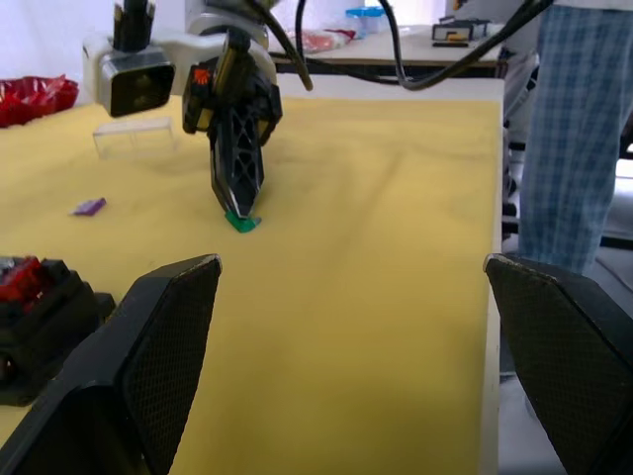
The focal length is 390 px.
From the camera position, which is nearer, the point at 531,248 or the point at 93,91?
the point at 93,91

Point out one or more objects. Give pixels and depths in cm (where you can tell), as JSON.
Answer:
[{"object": "clear cover", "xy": [134, 135]}, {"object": "red fuse", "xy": [20, 278], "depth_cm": 13.7}]

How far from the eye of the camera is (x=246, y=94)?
24.7 cm

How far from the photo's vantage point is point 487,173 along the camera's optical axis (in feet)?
0.90

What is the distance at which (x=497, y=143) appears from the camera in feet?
1.05

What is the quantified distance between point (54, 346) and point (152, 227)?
9.9 cm

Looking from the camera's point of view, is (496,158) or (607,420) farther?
(496,158)

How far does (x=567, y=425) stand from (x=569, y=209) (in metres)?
0.87

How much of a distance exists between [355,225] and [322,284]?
2.20 inches

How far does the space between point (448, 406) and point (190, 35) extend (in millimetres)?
252

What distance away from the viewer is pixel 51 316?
0.14 metres

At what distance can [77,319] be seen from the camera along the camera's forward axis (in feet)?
0.49

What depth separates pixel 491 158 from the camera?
29.5 centimetres

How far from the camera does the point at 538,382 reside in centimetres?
7.7

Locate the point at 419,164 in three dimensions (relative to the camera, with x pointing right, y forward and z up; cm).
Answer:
(8.0, 29.3, 5.3)

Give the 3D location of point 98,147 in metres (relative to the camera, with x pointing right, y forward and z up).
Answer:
(-0.186, 0.340, 0.076)

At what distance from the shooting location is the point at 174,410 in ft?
0.23

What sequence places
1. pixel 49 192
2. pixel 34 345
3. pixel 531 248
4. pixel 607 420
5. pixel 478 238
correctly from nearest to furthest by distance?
pixel 607 420 → pixel 34 345 → pixel 478 238 → pixel 49 192 → pixel 531 248
